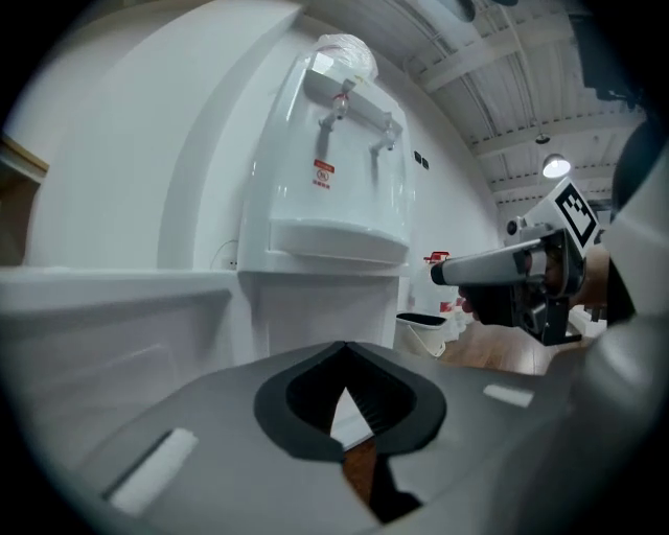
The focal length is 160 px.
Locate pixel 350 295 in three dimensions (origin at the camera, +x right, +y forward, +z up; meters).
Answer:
(0.023, 0.272, -0.052)

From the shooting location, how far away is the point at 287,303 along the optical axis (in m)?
0.21

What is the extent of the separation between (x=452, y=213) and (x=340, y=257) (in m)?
1.78

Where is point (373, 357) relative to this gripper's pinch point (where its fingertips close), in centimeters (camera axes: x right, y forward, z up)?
(1.2, -3.2, 0.3)

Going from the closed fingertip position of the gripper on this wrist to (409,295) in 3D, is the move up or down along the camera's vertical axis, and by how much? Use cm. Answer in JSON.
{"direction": "down", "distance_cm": 14.7}

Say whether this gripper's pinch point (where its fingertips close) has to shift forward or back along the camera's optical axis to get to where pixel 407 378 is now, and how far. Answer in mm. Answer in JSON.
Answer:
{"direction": "back", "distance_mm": 55}

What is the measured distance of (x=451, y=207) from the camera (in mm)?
1394

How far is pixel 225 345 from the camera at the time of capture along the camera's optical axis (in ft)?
0.44

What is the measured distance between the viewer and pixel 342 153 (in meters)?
0.23

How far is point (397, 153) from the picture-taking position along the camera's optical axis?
0.30 m

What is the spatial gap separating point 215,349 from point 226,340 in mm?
16

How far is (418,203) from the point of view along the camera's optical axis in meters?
1.06

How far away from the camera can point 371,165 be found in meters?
0.27

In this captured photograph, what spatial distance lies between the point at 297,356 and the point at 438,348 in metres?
0.76

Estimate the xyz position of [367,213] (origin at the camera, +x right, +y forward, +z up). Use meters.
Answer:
(0.051, 0.259, 0.090)

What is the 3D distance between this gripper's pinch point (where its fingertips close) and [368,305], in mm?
196

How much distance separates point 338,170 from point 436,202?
139.0cm

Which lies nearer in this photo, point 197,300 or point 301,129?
point 197,300

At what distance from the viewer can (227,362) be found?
0.452 ft

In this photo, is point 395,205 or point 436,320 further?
point 436,320

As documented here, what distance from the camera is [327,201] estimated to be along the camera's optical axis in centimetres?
22.1

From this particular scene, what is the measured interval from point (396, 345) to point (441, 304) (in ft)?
1.17

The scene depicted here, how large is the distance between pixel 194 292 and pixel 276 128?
20.8 cm

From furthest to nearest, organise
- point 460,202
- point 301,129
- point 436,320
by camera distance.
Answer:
1. point 460,202
2. point 436,320
3. point 301,129

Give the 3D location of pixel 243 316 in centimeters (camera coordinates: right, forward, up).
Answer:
(-10.5, 15.4, -5.6)

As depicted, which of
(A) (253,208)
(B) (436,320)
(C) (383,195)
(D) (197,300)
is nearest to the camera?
(D) (197,300)

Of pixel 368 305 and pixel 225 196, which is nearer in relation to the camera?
pixel 368 305
